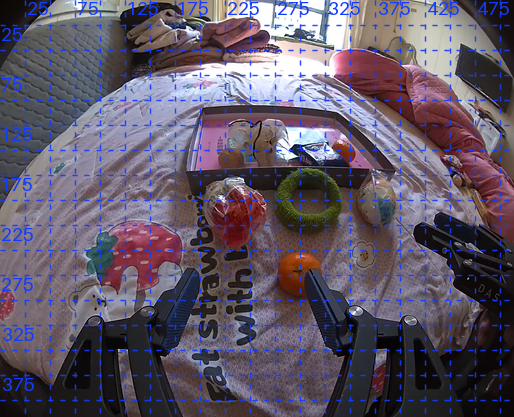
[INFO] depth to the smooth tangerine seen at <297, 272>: 157 mm
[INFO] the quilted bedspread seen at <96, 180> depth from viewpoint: 239 mm
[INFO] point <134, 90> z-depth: 535 mm
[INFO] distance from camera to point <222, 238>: 168 mm
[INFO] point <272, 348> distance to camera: 134 mm
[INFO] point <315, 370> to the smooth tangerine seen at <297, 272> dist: 88 mm
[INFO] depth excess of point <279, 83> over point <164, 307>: 486 mm
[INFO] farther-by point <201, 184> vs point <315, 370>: 99 mm
